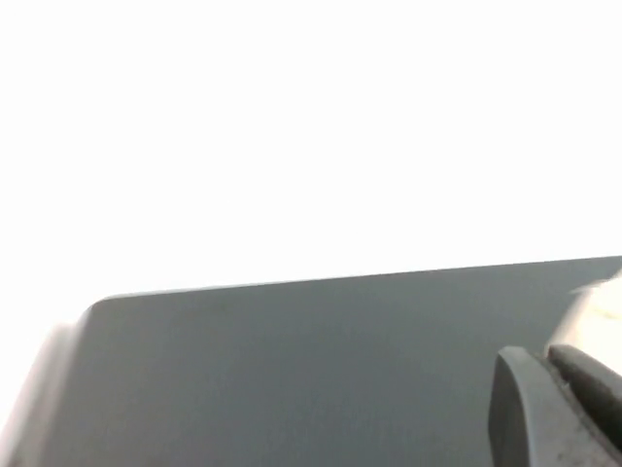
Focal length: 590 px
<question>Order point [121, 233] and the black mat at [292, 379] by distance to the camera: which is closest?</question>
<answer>the black mat at [292, 379]</answer>
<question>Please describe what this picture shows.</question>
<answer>The picture shows a large, flat, dark grey surface with a rounded corner against a bright white background, with part of a grey and black gripper and a blurred pale object beside it.</answer>
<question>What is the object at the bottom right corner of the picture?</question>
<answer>It appears to be part of a gripper, with rounded grey and black fingers.</answer>
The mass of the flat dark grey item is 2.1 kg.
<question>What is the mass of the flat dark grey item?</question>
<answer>The mass of the flat dark grey item is 2.1 kg.</answer>
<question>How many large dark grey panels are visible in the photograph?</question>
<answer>One panel.</answer>
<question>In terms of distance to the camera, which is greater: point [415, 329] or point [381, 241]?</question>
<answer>point [381, 241]</answer>
